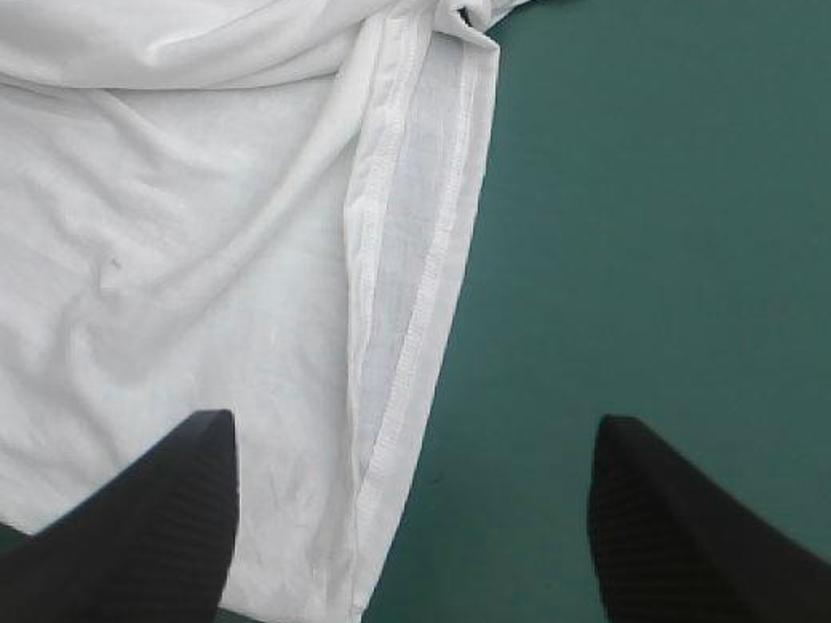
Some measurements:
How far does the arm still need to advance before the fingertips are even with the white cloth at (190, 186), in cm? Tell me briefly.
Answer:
The gripper's remaining advance to be level with the white cloth at (190, 186) is 23.5 cm.
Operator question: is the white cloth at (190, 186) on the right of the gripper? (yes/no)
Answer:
No
